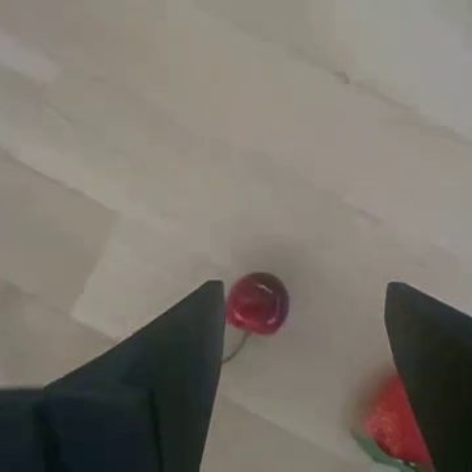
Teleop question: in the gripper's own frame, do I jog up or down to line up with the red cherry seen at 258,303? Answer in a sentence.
In the gripper's frame, the vertical direction toward the red cherry seen at 258,303 is down.
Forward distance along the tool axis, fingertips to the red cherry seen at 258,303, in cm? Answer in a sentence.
Only counting the approach direction, the red cherry seen at 258,303 is forward of the fingertip plane by 4.1 cm.
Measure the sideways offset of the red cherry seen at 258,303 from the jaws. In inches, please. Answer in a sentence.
To be in line with the red cherry seen at 258,303, the fingertips should slide 0.6 in left.
